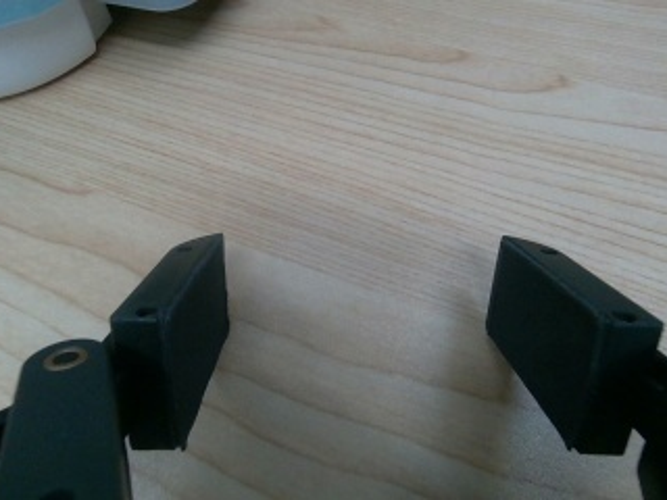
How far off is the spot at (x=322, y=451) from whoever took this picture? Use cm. Around 9.3cm
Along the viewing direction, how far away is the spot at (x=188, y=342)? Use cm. Around 7.1cm
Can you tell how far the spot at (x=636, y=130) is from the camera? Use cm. Around 13.9cm
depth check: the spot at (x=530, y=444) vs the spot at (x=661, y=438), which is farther The spot at (x=530, y=444)
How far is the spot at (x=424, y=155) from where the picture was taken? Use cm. Around 13.2cm
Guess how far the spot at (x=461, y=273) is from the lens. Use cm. Around 11.4cm
